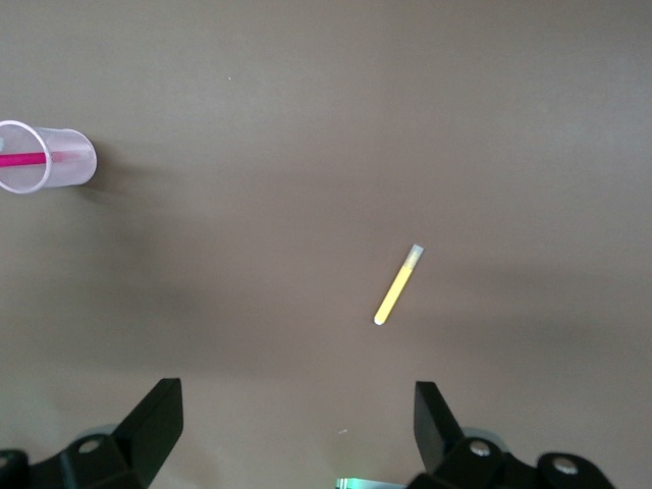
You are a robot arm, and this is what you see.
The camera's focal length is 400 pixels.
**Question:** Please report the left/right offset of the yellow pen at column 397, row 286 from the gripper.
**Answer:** 11.5 centimeters right.

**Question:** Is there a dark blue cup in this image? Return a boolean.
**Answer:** False

